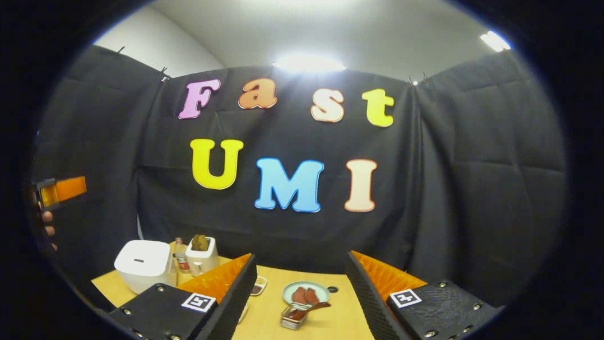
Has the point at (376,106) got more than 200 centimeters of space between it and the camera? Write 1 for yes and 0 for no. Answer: 0
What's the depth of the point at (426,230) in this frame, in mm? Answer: roughly 650 millimeters
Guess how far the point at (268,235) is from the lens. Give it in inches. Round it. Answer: roughly 35 inches
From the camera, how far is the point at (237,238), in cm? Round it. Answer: roughly 90 centimeters
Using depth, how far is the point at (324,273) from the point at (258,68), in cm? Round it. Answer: roughly 145 centimeters
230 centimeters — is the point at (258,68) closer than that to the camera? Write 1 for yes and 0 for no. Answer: 1
